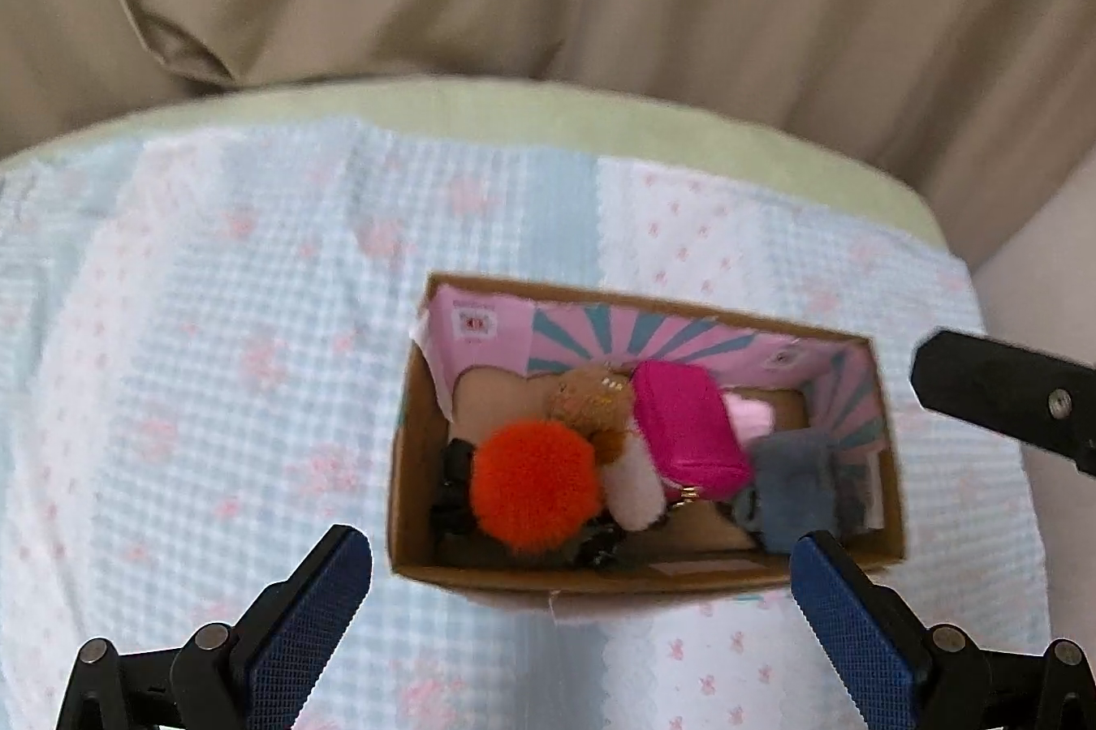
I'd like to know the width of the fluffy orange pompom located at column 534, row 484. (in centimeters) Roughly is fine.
7 cm
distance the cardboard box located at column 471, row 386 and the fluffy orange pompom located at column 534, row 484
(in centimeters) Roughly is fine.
13 cm
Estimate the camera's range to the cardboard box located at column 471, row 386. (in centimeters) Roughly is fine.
36 cm
